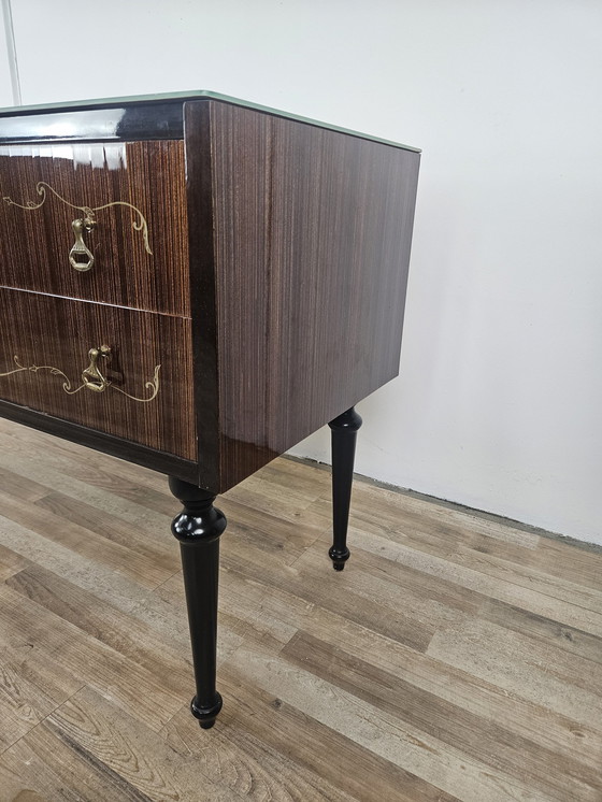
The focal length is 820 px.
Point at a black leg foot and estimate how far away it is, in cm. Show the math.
Location: (201, 588)
Edge pixels: (192, 485), (208, 728)
Size in pixels = √((208 - 192)² + (728 - 485)²) = 244 px
Real size ≈ 34.7 cm
Distance = focal length × real size / size in pixels = 820 × 34.7 / 244 = 116.6 cm
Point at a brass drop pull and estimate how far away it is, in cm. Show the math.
Location: (80, 245)
Edge pixels: (80, 271), (84, 217)
Size in pixels = √((84 - 80)² + (271 - 217)²) = 54 px
Real size ≈ 7.0 cm
Distance = focal length × real size / size in pixels = 820 × 7.0 / 54 = 106.3 cm
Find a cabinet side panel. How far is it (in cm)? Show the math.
Location: (304, 277)
Edge pixels: (282, 452), (317, 129)
Size in pixels = √((317 - 282)² + (452 - 129)²) = 325 px
Real size ≈ 44.8 cm
Distance = focal length × real size / size in pixels = 820 × 44.8 / 325 = 113.0 cm
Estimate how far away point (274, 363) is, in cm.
111.8
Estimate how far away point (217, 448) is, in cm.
104.5
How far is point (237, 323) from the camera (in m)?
1.020
